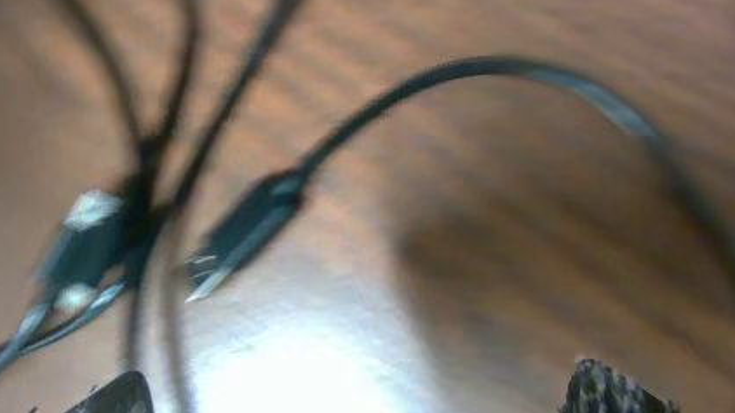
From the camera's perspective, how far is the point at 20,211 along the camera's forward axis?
0.19m

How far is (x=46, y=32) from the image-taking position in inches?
7.60

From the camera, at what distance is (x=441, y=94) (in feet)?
0.53

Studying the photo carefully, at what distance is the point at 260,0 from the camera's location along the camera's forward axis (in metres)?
0.17

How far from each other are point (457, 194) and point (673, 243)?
0.06 m

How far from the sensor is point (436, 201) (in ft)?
0.52

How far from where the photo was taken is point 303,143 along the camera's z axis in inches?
6.62

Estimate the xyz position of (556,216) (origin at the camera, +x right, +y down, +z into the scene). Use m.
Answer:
(0.050, 0.003, 0.151)

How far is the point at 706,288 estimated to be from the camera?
0.463ft

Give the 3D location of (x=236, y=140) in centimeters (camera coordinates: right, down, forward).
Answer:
(-4.1, -2.0, 17.3)

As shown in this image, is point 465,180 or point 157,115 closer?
point 465,180

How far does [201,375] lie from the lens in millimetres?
169

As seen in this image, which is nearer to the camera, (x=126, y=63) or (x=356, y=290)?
(x=356, y=290)

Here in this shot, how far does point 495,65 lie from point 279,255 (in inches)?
3.21

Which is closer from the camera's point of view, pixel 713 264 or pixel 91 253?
pixel 713 264

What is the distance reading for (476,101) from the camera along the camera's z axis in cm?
15.8

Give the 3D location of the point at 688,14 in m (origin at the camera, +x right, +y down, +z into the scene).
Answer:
(0.082, -0.049, 0.148)

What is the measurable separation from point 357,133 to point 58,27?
0.377ft

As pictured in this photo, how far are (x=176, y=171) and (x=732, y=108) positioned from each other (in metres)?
0.15

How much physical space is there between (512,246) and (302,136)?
0.223 ft

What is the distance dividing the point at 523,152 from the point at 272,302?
0.272 ft
